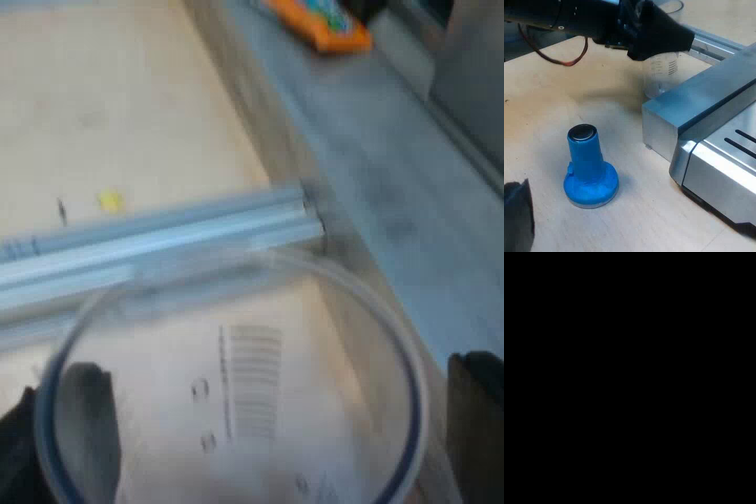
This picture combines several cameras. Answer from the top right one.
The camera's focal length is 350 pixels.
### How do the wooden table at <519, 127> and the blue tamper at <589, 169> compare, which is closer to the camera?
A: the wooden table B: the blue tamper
B

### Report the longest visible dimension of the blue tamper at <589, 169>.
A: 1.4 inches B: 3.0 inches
B

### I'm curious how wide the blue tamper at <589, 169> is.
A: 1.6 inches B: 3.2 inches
A

